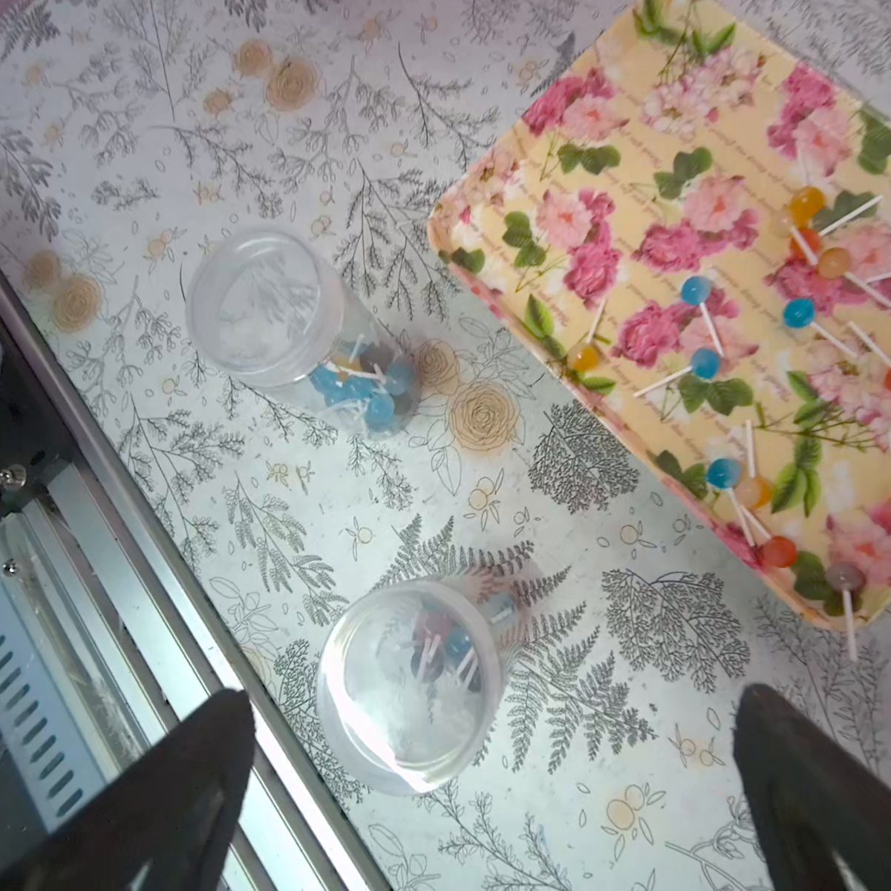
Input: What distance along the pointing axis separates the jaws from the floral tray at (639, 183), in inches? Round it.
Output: Approx. 10 in.
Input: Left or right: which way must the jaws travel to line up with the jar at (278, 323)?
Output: Left.
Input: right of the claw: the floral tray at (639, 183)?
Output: Yep.
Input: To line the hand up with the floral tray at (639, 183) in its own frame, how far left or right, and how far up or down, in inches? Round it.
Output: Right by 3 in; up by 3 in.
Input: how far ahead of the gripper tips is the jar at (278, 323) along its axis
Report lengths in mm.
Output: Approx. 113 mm.
